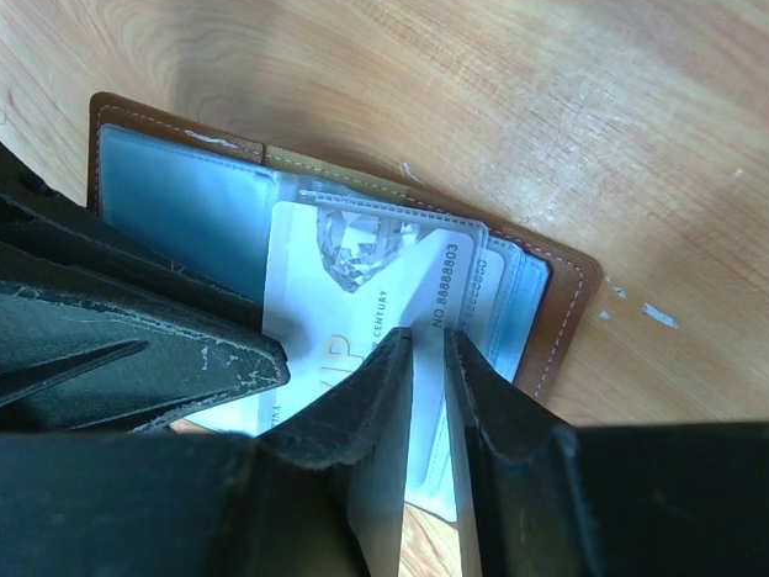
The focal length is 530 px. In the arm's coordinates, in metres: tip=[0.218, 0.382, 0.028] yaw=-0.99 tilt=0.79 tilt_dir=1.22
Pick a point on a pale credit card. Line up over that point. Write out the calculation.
Pale credit card: at (369, 274)
Going straight down, the gripper lands at: (420, 338)
Offset right in the picture: about -0.011 m
Offset up in the picture: about 0.020 m
Picture right, in the arm's axes = (cos(yaw), sin(yaw)) = (cos(-0.99), sin(-0.99)) = (0.549, -0.836)
Picture up, in the arm's axes = (-sin(yaw), cos(yaw)) = (0.836, 0.549)
Move = offset right * picture right + offset up * picture up = -0.011 * (0.549, -0.836) + 0.020 * (0.836, 0.549) = (0.011, 0.020) m
Target = tip + move = (0.218, 0.382) + (0.011, 0.020) = (0.229, 0.402) m
Length of the move = sqrt(0.011^2 + 0.020^2) = 0.023 m
Lined up before moving (within 0.02 m)? 0.023 >= 0.02, so no
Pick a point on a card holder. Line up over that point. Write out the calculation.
Card holder: at (568, 278)
Going straight down, the gripper lands at: (420, 338)
Offset right in the picture: about 0.038 m
Offset up in the picture: about 0.021 m
Picture right, in the arm's axes = (cos(yaw), sin(yaw)) = (cos(-0.99), sin(-0.99)) = (0.549, -0.836)
Picture up, in the arm's axes = (-sin(yaw), cos(yaw)) = (0.836, 0.549)
Move = offset right * picture right + offset up * picture up = 0.038 * (0.549, -0.836) + 0.021 * (0.836, 0.549) = (0.038, -0.020) m
Target = tip + move = (0.218, 0.382) + (0.038, -0.020) = (0.256, 0.362) m
Length of the move = sqrt(0.038^2 + (-0.020)^2) = 0.043 m
Lined up before moving (within 0.02 m)? 0.043 >= 0.02, so no
